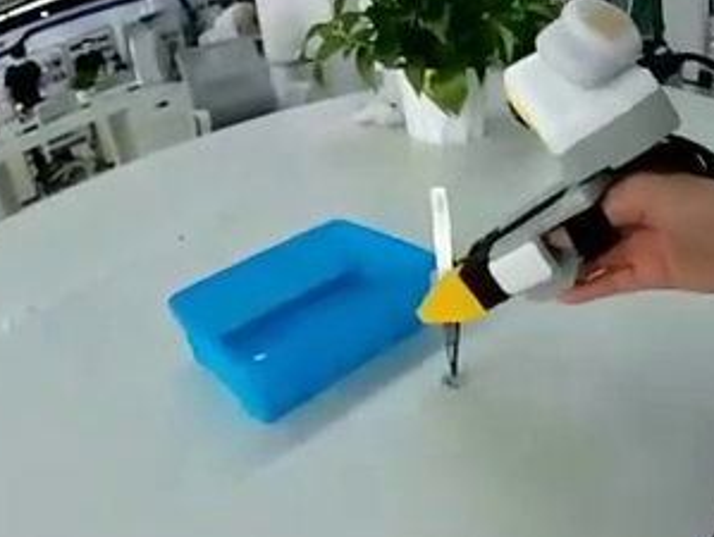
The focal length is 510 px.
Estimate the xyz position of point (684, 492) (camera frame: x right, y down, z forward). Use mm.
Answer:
(187, 117, 219)

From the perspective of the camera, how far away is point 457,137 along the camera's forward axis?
80.4cm

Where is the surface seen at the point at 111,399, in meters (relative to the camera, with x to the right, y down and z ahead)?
(-0.190, 0.096, 0.345)

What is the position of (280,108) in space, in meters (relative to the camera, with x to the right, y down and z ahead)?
(-0.411, -0.899, 2.686)

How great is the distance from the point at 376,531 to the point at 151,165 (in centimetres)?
91.5

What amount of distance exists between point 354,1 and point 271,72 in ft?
6.633

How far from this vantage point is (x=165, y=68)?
2863 millimetres

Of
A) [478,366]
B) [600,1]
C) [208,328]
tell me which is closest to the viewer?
[600,1]

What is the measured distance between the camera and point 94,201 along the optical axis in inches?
32.34

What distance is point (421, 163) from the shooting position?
2.360 feet

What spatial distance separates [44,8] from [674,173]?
5687 millimetres

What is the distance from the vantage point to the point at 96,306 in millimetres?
478

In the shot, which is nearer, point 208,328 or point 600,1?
point 600,1

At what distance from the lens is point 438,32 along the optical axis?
0.626m

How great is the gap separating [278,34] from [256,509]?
11.365ft

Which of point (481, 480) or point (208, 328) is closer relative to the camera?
point (481, 480)

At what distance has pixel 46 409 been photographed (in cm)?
34.3

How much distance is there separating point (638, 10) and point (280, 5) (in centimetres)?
228.6

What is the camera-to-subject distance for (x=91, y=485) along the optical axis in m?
0.271

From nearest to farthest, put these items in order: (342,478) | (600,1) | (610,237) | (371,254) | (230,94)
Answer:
(600,1)
(610,237)
(342,478)
(371,254)
(230,94)

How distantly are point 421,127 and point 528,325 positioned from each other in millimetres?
536

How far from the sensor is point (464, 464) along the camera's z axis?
10.38 inches

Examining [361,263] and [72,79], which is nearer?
[361,263]
